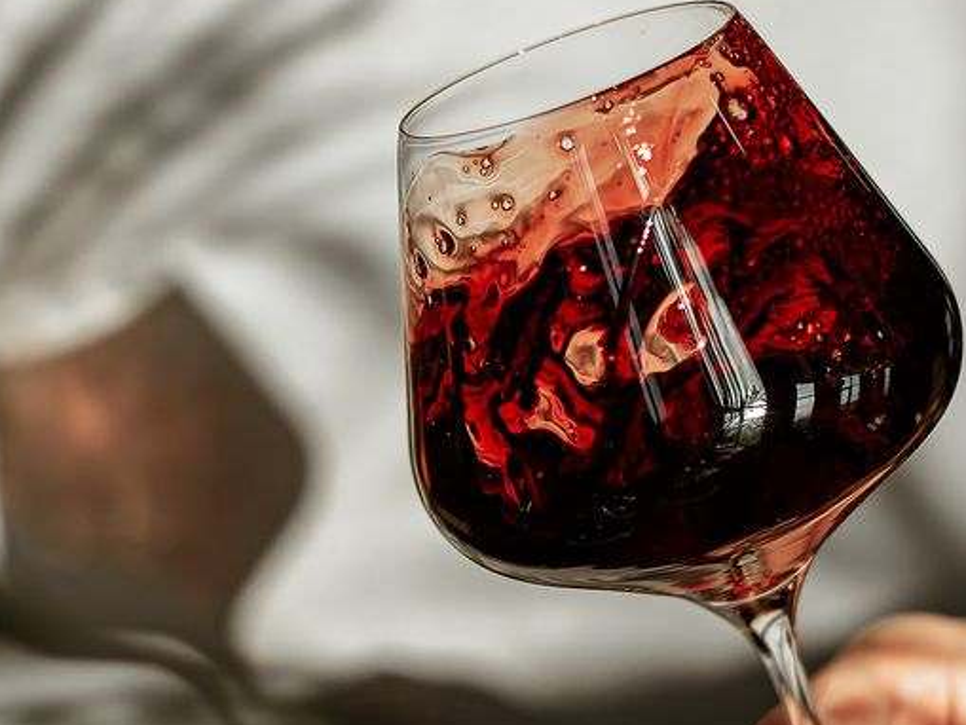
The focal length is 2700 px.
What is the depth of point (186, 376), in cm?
65.4
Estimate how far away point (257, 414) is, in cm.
66.0
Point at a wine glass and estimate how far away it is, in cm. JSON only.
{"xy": [712, 467], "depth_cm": 44.3}
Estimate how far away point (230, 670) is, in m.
0.667
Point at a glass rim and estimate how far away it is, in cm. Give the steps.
Location: (547, 44)
Edge pixels: (399, 131), (733, 6)
Size in pixels = sqrt((733 - 399)**2 + (131 - 6)**2) = 357 px
Real size ~ 6.2 cm
Distance from the camera = focal length * real size / size in pixels = 2700 * 6.2 / 357 = 46.9 cm
